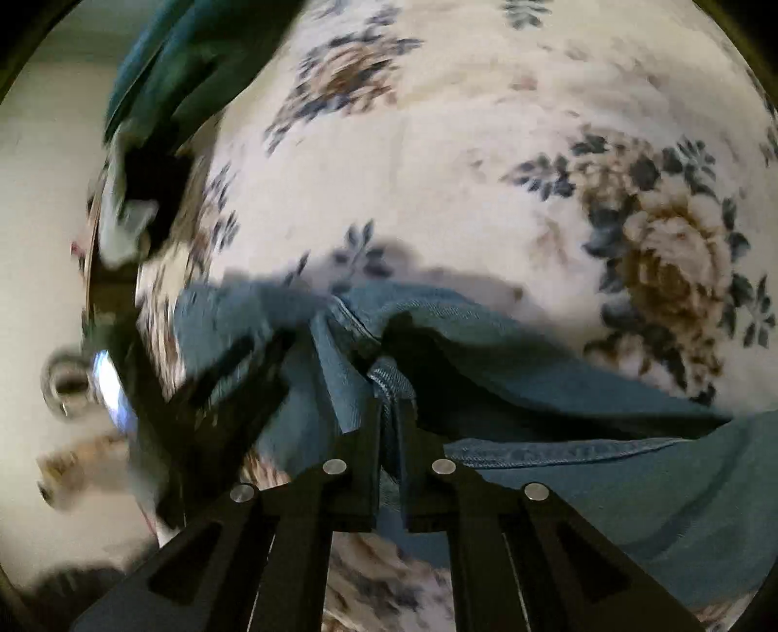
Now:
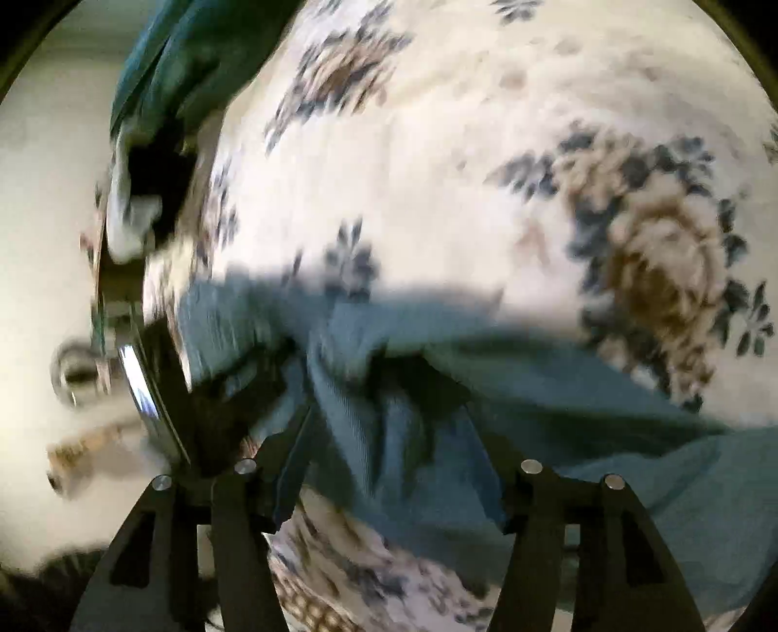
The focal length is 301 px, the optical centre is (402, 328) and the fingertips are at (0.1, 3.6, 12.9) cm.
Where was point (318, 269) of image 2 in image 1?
[326, 269]
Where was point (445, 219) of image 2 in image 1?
[463, 219]
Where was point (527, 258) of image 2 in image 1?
[546, 257]
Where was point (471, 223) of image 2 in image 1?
[487, 223]
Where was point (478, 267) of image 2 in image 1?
[495, 265]
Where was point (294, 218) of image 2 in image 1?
[299, 217]
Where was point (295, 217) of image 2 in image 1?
[300, 216]
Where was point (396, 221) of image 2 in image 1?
[410, 219]
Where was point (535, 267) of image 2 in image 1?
[553, 265]
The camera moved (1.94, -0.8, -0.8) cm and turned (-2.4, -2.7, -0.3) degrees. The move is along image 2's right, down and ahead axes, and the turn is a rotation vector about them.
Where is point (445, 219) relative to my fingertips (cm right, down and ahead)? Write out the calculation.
Match in image 1: (463, 219)
Lens distortion: small
With the camera's turn undone = (463, 219) rotated by (2.4, 2.7, 0.3) degrees = (480, 204)
Disparity in x = 480 - 445 = 35 px
Pixels from centre = 480 - 402 = 78 px
Depth = (focal length * move right - pixels from centre * move ahead) / disparity = (301 * 1.94 - 78 * (-0.8)) / 35 = (583.94 - (-62.4)) / 35 = 646.34 / 35 = 18.5 cm
Right of the camera ~ 2.8 cm
Down from the camera ~ -7.0 cm
Offset = (right, down, depth) - fingertips = (2.8, -7.0, 18.5) - (0.1, 3.6, 12.9) = (2.7, -10.6, 5.6) cm
Is that point where the fingertips would close? no
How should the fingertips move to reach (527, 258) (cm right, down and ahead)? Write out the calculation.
Match in image 1: (546, 257)
Lens distortion: too large to triangulate
Estimated depth ~ 16.3 cm
Right of the camera ~ 7.4 cm
Down from the camera ~ -4.1 cm
Offset = (right, down, depth) - fingertips = (7.4, -4.1, 16.3) - (0.1, 3.6, 12.9) = (7.3, -7.7, 3.4) cm
Is that point where the fingertips would close? no
